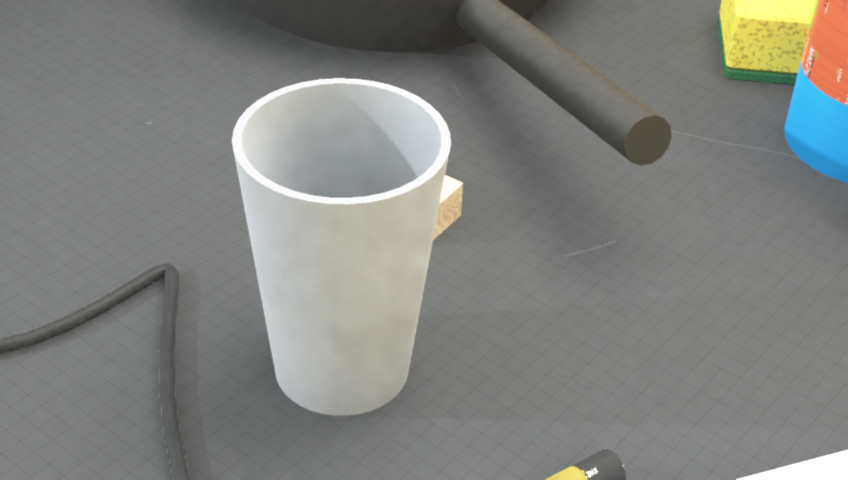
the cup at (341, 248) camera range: 458 mm
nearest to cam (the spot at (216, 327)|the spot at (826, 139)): the spot at (216, 327)
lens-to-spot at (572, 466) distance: 489 mm
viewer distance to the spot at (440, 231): 607 mm
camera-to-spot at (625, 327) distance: 565 mm
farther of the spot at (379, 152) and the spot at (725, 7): the spot at (725, 7)
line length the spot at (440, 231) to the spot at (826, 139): 189 mm
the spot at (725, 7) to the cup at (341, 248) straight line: 358 mm
